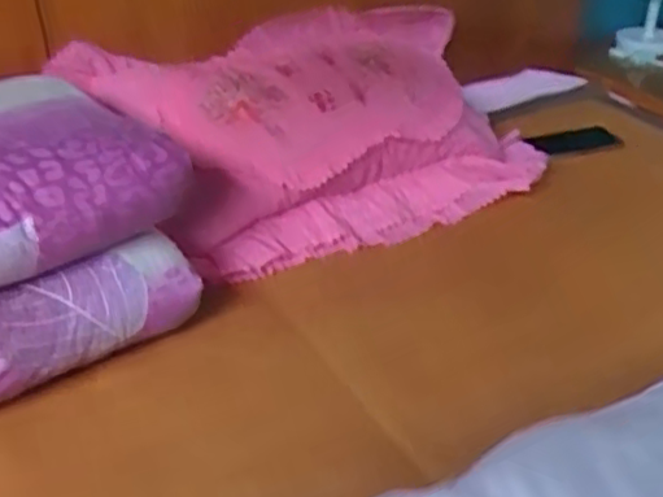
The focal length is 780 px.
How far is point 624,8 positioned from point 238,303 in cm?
120.4

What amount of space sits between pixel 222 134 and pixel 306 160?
0.377 ft

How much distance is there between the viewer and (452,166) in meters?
1.134

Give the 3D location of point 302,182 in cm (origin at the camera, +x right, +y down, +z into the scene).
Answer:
(-3.8, -8.6, 102.1)

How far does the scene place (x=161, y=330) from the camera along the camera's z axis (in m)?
0.852

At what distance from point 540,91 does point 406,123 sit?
52.1cm

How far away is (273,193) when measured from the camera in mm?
993

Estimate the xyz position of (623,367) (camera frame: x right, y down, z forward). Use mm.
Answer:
(350, 143, 954)

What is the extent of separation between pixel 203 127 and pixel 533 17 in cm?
78.3

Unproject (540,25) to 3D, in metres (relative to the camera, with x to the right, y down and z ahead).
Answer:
(0.400, -0.428, 1.518)

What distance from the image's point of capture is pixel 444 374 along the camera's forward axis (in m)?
0.852

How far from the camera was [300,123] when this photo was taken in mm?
1054

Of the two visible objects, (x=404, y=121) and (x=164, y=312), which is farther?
(x=404, y=121)

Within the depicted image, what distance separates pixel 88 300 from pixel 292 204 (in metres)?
0.335

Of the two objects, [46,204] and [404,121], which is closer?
[46,204]

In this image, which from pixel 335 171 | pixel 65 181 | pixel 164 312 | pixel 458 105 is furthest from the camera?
pixel 458 105

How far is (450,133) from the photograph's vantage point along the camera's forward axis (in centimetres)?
113.6

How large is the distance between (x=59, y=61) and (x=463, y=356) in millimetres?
674

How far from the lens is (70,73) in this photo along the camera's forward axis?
111.2 centimetres

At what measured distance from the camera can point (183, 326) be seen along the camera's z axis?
88.4 cm

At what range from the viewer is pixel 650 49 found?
1698 millimetres

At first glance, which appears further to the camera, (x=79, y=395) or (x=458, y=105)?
(x=458, y=105)

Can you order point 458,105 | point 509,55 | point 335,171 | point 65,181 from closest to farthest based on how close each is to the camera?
point 65,181, point 335,171, point 458,105, point 509,55
